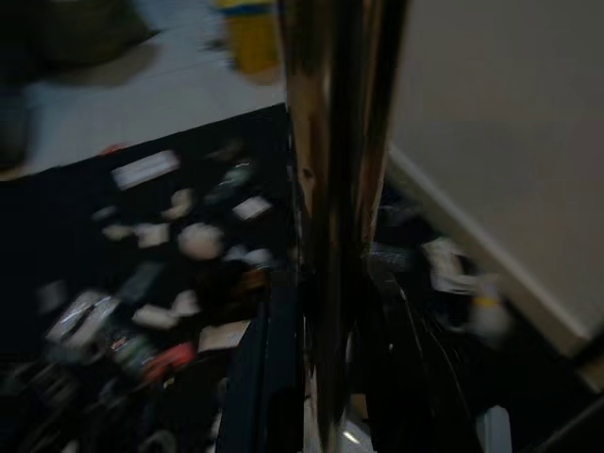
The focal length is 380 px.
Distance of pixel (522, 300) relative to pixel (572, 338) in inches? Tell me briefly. It's about 4.8 inches.
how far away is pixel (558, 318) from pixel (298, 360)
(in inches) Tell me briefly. They're about 37.3 inches apart.
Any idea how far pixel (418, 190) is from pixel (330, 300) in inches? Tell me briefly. Roughly 43.0 inches.
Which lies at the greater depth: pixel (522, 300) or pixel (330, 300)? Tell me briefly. My answer is pixel (522, 300).
